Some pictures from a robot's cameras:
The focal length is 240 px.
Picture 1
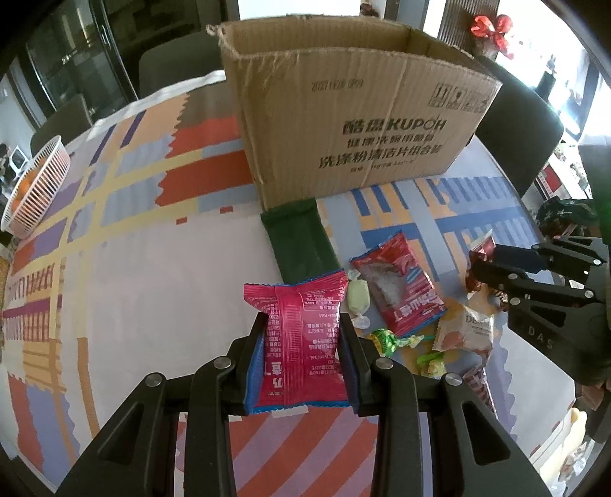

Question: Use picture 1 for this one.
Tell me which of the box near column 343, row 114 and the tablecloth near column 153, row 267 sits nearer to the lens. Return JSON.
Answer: {"estimate": "box"}

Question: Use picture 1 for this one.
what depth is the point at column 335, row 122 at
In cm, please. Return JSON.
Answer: {"estimate_cm": 13.7}

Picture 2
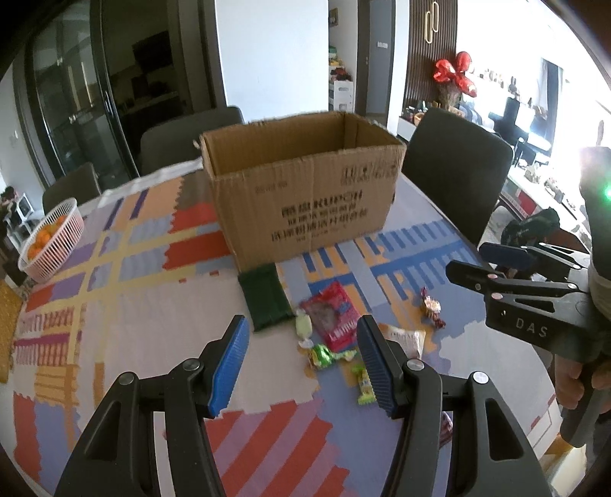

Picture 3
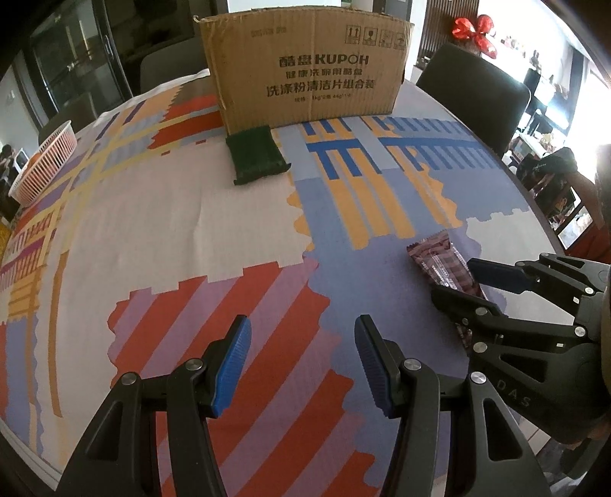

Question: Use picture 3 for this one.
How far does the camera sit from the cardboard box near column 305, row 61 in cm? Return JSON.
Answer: {"estimate_cm": 17.8}

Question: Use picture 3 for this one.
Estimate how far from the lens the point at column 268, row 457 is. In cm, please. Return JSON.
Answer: {"estimate_cm": 10.5}

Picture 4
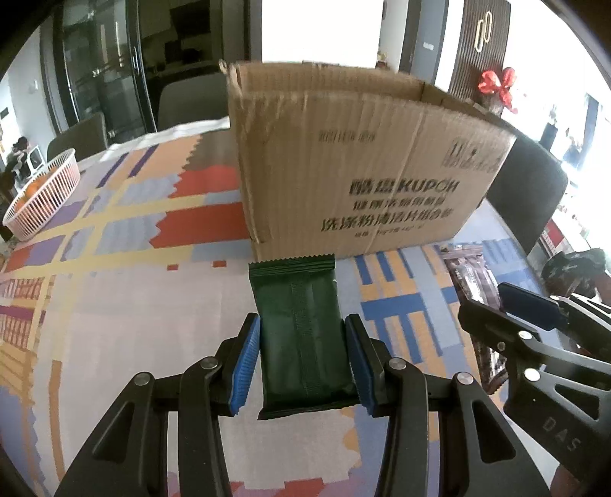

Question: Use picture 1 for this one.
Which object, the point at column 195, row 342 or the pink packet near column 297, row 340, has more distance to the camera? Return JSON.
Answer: {"estimate": "point at column 195, row 342"}

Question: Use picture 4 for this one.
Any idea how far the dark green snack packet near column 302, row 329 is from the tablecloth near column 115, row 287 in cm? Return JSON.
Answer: {"estimate_cm": 20.9}

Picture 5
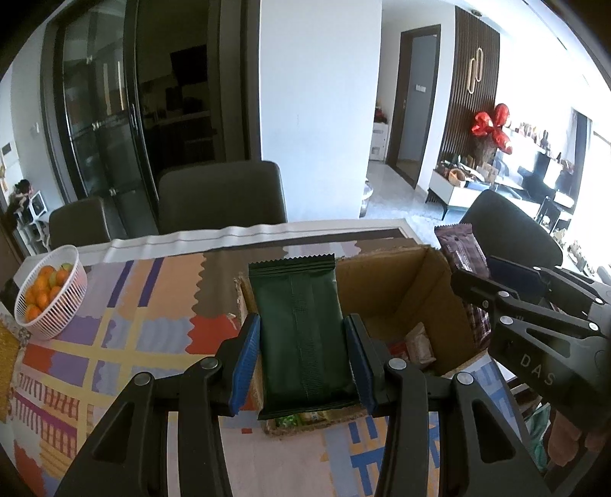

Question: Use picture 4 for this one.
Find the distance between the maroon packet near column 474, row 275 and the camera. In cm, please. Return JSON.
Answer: {"estimate_cm": 21.3}

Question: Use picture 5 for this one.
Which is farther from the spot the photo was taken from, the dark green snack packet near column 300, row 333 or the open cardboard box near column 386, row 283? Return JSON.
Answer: {"estimate": "open cardboard box"}

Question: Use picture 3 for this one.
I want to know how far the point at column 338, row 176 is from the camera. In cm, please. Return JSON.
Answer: {"estimate_cm": 20.9}

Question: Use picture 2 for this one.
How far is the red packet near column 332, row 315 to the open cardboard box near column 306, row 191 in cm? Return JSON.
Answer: {"estimate_cm": 13.8}

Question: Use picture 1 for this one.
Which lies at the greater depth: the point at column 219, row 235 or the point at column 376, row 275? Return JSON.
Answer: {"estimate": "point at column 219, row 235"}

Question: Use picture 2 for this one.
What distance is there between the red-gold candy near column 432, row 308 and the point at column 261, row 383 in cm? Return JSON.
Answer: {"estimate_cm": 21.4}

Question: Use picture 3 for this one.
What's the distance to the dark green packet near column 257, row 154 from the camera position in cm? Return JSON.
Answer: {"estimate_cm": 21.1}

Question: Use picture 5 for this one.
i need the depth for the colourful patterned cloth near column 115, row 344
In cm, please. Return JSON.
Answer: {"estimate_cm": 29.1}

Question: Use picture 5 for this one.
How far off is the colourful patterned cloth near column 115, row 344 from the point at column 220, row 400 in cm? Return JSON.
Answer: {"estimate_cm": 38.9}

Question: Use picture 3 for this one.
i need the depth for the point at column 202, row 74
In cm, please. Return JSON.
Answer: {"estimate_cm": 41.9}

